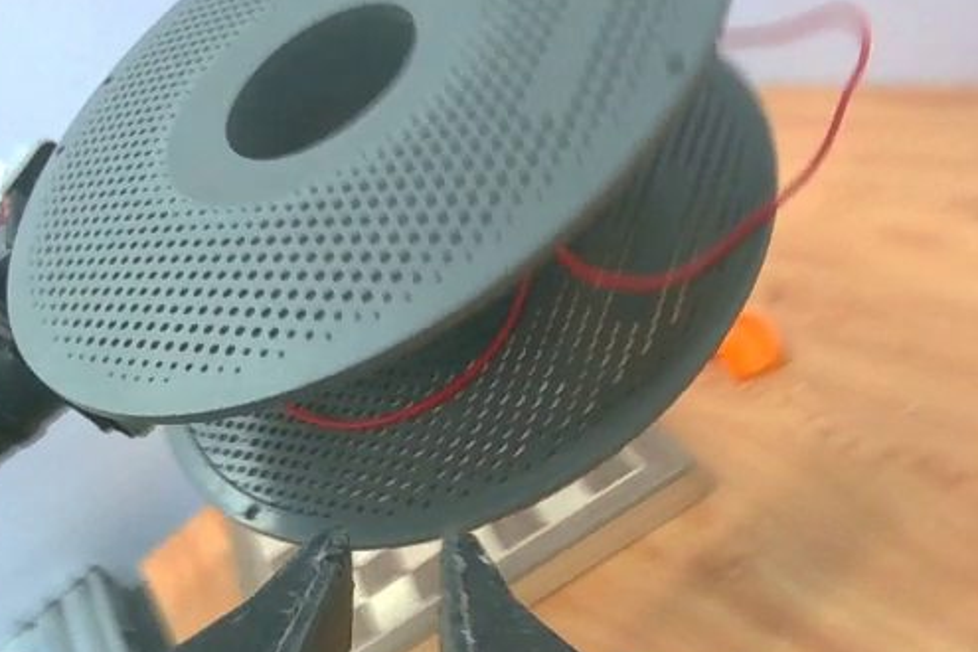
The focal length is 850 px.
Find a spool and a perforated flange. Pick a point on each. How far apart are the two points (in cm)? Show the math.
Spool: at (273, 257), depth ~ 17.4 cm
Perforated flange: at (344, 147), depth ~ 18.3 cm
Gap in the image plane ~ 2.9 cm
Depth gap = 18.3 - 17.4 = 0.9 cm
Distance = sqrt(gap in the image plane**2 + depth gap**2) = sqrt(2.9**2 + 0.9**2) = 3.0 cm
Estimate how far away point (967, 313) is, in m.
0.473
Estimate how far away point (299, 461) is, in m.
0.229
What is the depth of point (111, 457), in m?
0.734
